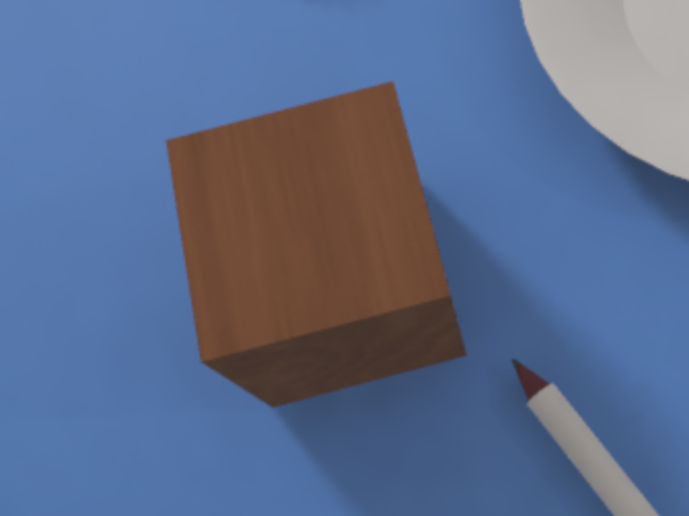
**Question:** Figure out whether the spot at (103, 329) or the spot at (317, 202) is nearer the camera.
[1] the spot at (317, 202)
[2] the spot at (103, 329)
**Answer:** [1]

**Question:** What's the camera depth reading for the spot at (578, 508)?
[1] 0.108 m
[2] 0.209 m
[3] 0.402 m
[4] 0.056 m
**Answer:** [2]

**Question:** The block at (311, 249) is how far from the pen at (607, 477)?
[1] 0.045 m
[2] 0.091 m
[3] 0.184 m
**Answer:** [2]

**Question:** Need the farther of the spot at (474, 249) and the block at (311, 249) from the camera.
[1] the spot at (474, 249)
[2] the block at (311, 249)
**Answer:** [1]

**Question:** From where this photo was taken, how far away is the pen at (607, 477)?
[1] 0.126 m
[2] 0.202 m
**Answer:** [2]

**Question:** What is the distance between the camera and the spot at (171, 420)?
[1] 0.238 m
[2] 0.119 m
**Answer:** [1]

